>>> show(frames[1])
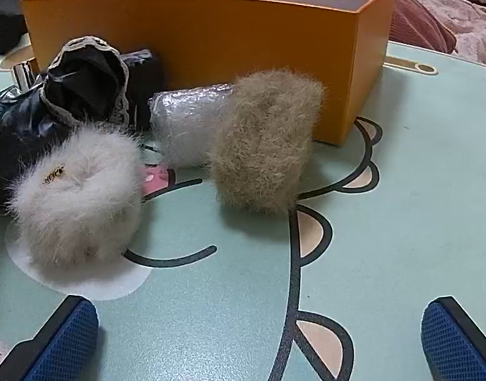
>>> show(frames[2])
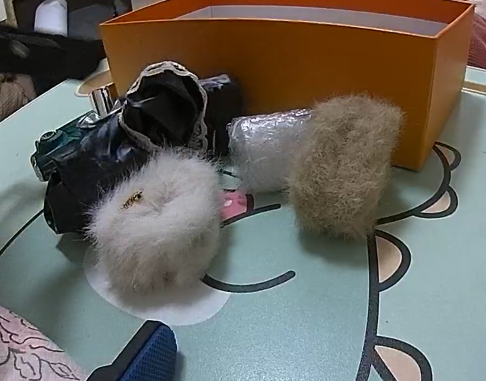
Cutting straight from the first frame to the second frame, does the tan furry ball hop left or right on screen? right
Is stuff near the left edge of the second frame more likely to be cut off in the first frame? yes
